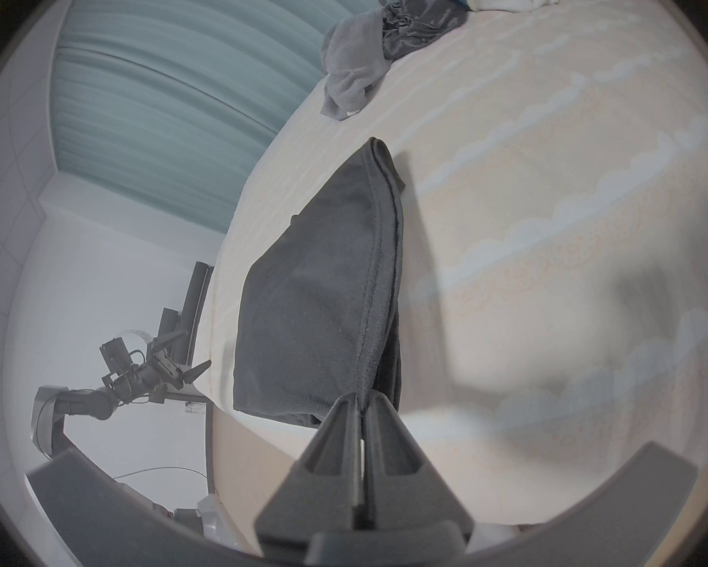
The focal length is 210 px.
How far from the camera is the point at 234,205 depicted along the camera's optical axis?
199.0 centimetres

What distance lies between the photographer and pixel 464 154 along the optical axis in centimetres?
12.4

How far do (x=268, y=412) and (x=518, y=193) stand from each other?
0.268 meters

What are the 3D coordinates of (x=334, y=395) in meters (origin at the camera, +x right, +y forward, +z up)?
(-0.013, 0.129, -0.074)

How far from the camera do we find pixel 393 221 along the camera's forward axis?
0.131 m

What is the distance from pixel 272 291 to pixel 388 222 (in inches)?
6.57

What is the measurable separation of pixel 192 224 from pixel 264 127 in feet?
5.458

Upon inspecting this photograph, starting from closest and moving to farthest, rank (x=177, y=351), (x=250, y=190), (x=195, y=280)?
1. (x=250, y=190)
2. (x=177, y=351)
3. (x=195, y=280)

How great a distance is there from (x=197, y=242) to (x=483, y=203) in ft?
9.513

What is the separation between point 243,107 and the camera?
1112 millimetres

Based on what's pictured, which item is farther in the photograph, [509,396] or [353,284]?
[353,284]

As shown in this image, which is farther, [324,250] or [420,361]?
[324,250]

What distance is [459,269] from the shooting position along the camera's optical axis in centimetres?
10.9

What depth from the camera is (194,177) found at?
1.578 metres

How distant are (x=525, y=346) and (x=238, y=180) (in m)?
2.237

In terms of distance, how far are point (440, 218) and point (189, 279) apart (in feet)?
9.999

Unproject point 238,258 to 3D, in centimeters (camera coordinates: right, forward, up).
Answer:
(-34.0, 56.5, 7.5)

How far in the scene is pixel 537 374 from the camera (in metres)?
0.067

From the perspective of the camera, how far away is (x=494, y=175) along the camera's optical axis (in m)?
0.104

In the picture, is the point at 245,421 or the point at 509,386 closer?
the point at 509,386

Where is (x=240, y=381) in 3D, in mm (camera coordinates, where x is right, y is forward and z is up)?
(-156, 250, -134)

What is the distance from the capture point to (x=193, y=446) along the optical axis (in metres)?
1.589

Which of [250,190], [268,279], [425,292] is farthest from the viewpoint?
[250,190]
